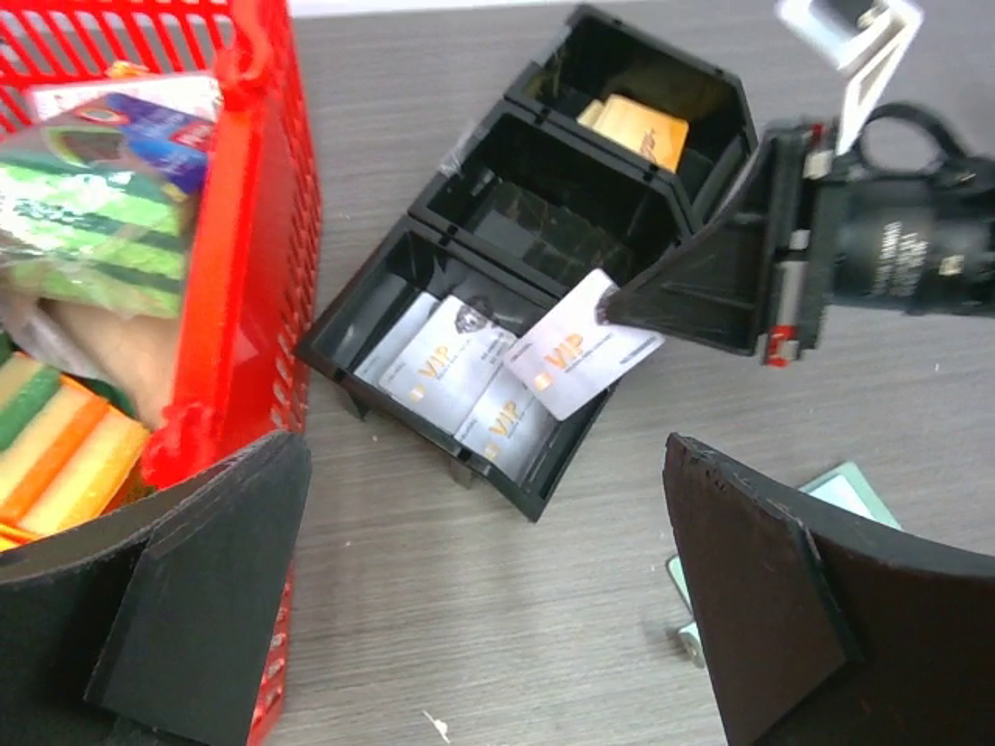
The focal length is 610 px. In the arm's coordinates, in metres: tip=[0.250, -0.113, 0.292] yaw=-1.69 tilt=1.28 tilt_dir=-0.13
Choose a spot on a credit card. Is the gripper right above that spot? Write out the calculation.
Credit card: pixel (506, 428)
Going straight down, the gripper lands at: (468, 567)
Offset right in the image ~ 0.024 m
Offset up in the image ~ 0.089 m
Image right, in the arm's axes = (cos(yaw), sin(yaw)) = (cos(-1.69), sin(-1.69)) = (-0.119, -0.993)
Image up, in the arm's axes = (-sin(yaw), cos(yaw)) = (0.993, -0.119)
Move = offset right * image right + offset up * image up = 0.024 * (-0.119, -0.993) + 0.089 * (0.993, -0.119) = (0.086, -0.034) m
Target = tip + move = (0.250, -0.113) + (0.086, -0.034) = (0.336, -0.147) m
Distance to move = sqrt(0.086**2 + (-0.034)**2) = 0.092 m
Lined up (within 0.02 m)? 0.092 >= 0.02, so no
